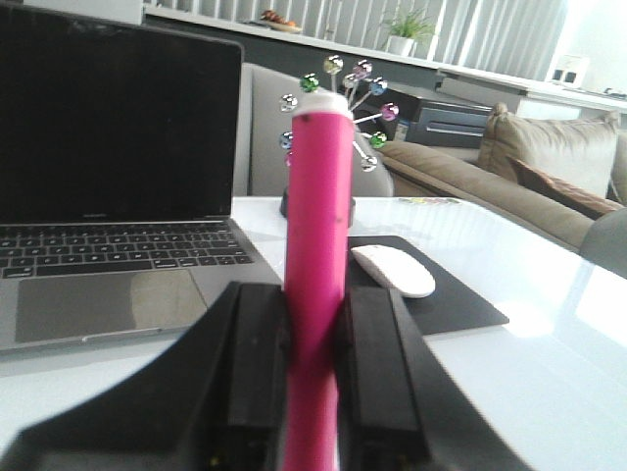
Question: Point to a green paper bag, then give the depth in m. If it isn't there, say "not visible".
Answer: not visible

Question: In this photo, does point x=385, y=312 lie less than 0.05 m from the point the shot was taken from? (yes/no)
Answer: no

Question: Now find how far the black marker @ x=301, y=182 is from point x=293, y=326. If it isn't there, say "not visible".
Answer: not visible

Question: Where in the image can you see a pink marker? If it isn't there, say "not visible".
Answer: x=318, y=215

Question: Is point x=324, y=227 located more distant from the camera compared to point x=439, y=120? (yes/no)
Answer: no

